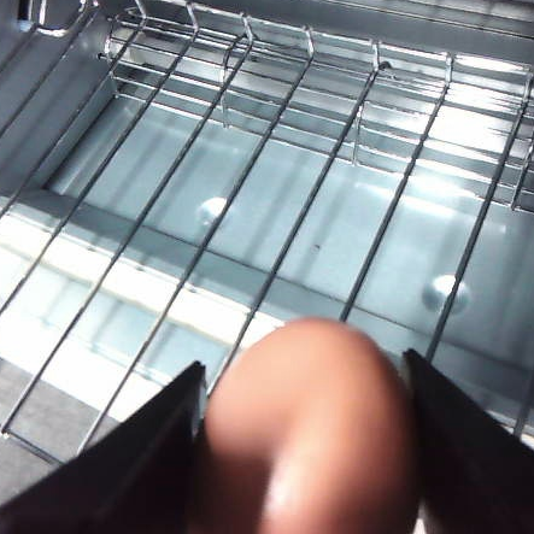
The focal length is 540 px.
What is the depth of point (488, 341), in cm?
19.0
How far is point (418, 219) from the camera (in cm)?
21.6
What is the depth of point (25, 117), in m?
0.236
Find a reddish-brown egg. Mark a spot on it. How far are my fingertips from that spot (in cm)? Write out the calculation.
Where the fingertips would meet: pixel (304, 373), depth: about 12.3 cm
Reddish-brown egg: pixel (307, 446), depth: about 8.5 cm
Ahead = object depth - fingertip depth = 8.5 - 12.3 = -3.8 cm
Right of the fingertips: about 0.0 cm
Down from the fingertips: about 0.2 cm
Straight-line distance = sqrt(ahead^2 + right^2 + down^2) = sqrt((-3.8)^2 + 0.0^2 + 0.2^2) = 3.8 cm
